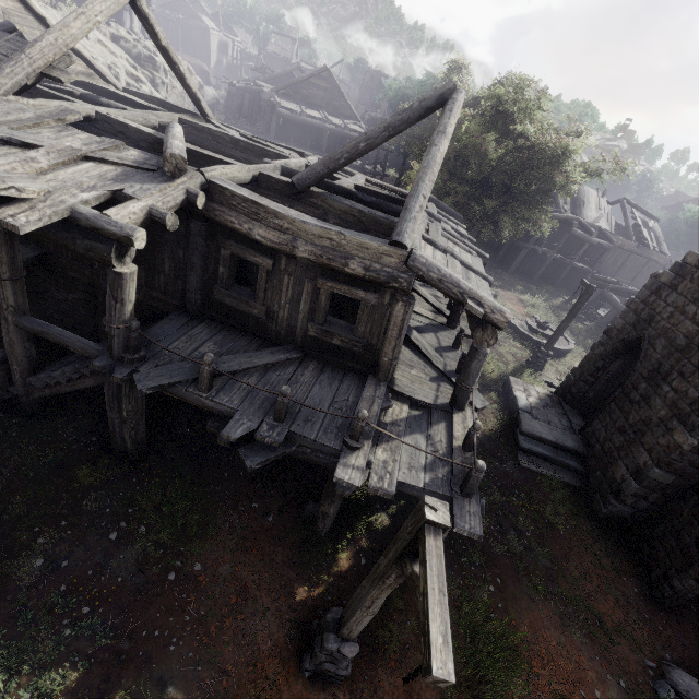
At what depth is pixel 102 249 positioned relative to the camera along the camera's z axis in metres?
5.69

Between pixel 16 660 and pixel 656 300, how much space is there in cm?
1794

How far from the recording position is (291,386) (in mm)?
7465

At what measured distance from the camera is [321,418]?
6980mm

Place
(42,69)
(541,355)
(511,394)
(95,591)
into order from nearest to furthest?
(95,591), (42,69), (511,394), (541,355)

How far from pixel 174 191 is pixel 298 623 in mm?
8379

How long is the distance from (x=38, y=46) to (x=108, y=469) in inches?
377

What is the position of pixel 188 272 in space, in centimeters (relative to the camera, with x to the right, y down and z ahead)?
(-367, -175, 795)

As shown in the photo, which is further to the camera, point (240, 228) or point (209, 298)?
point (209, 298)

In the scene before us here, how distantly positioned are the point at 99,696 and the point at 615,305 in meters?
30.4

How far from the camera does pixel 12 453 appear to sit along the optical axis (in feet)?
23.8

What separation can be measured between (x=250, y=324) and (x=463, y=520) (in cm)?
611

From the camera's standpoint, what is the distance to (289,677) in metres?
5.95

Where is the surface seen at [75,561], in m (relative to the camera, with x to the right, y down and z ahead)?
(-4.92, 3.82, 6.28)

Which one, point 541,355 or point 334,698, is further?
point 541,355

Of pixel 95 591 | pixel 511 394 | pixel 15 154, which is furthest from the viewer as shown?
pixel 511 394

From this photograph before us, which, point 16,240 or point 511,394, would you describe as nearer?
point 16,240

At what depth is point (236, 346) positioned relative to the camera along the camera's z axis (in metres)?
7.98

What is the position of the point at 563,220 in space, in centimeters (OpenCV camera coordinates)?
(1824, -1106, 2986)

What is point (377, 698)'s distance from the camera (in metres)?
6.21

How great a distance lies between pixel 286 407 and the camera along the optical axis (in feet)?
21.3

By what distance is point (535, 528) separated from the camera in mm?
10359

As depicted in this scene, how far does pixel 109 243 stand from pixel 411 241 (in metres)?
5.29
